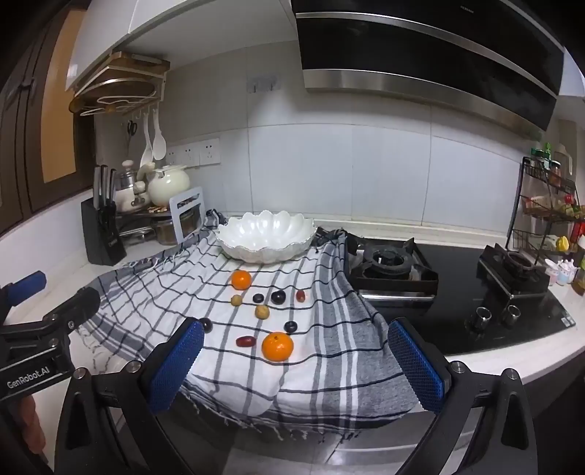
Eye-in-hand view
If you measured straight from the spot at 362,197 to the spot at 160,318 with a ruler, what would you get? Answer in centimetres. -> Measured point to point, the spot at 362,197 and the spot at 160,318 are 65.4 cm apart.
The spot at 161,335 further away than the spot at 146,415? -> Yep.
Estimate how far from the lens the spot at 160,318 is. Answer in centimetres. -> The distance from the camera to the spot at 160,318 is 37.9 cm.
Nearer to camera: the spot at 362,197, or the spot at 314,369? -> Between the spot at 362,197 and the spot at 314,369, the one closer to the camera is the spot at 314,369.
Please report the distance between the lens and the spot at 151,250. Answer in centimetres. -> The z-distance from the camera to the spot at 151,250 is 66.1 cm.
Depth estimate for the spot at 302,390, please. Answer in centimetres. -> Looking through the camera, the spot at 302,390 is about 26.1 cm away.
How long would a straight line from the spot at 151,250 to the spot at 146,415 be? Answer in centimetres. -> As the crow flies, the spot at 151,250 to the spot at 146,415 is 76.7 cm.
